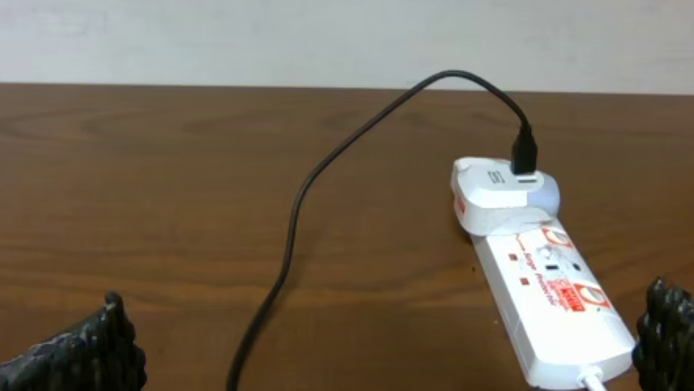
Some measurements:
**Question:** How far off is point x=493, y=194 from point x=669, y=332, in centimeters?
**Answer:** About 25.5 cm apart.

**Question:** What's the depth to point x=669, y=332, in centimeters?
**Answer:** Approximately 8.2 cm.

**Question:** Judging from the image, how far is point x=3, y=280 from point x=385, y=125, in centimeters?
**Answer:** approx 34.6 cm

